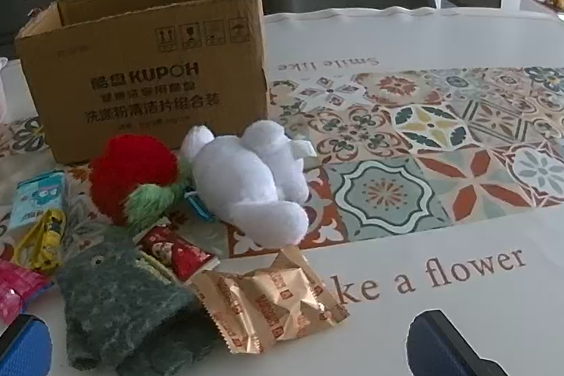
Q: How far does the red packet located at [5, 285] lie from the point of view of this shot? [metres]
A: Roughly 0.286 metres.
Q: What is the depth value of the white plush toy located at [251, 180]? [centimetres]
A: Roughly 31.5 centimetres.
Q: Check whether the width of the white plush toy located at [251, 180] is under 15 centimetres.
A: Yep.
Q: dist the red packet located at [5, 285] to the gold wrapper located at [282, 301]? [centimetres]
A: Roughly 20.1 centimetres.
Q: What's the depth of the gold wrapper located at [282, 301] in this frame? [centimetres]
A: Roughly 25.3 centimetres.
